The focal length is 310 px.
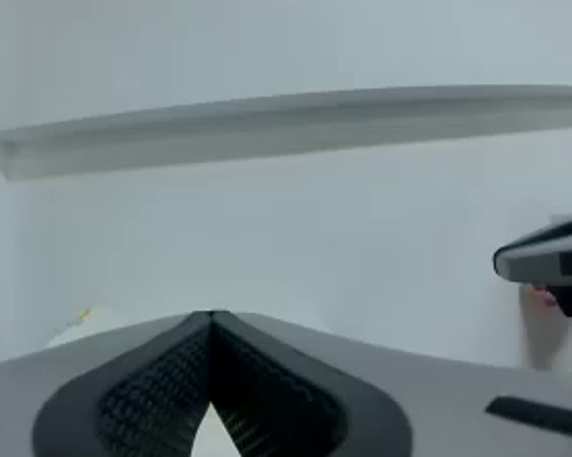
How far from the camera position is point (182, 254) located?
987mm

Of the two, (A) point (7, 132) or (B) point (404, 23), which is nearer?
(A) point (7, 132)

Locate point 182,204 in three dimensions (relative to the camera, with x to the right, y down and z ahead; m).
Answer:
(-0.338, -0.071, 0.983)

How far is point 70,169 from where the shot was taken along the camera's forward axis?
0.902 m

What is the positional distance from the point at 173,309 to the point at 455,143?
1203 mm

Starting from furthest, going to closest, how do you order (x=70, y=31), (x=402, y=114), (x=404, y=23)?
1. (x=402, y=114)
2. (x=404, y=23)
3. (x=70, y=31)

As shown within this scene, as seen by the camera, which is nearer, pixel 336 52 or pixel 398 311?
pixel 336 52

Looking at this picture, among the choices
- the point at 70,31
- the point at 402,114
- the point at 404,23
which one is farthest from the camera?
the point at 402,114

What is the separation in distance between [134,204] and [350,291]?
2.574 ft

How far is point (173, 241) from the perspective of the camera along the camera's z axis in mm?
981

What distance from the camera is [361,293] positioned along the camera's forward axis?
110.5 cm

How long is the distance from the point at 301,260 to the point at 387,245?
0.312 m

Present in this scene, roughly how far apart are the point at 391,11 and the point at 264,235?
90.4 centimetres

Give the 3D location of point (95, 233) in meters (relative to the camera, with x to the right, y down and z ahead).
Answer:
(-0.632, 0.041, 0.929)

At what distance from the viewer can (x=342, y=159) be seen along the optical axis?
1084 millimetres

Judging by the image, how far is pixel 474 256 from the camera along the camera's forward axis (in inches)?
47.08

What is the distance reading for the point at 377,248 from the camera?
1.113 meters

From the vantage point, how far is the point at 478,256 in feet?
3.935

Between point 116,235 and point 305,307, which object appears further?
point 305,307

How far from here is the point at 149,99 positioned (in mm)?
793

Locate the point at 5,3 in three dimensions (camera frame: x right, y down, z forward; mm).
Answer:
(-1047, -828, 658)

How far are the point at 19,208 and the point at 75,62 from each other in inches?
22.86

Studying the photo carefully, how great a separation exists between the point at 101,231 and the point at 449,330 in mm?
1309
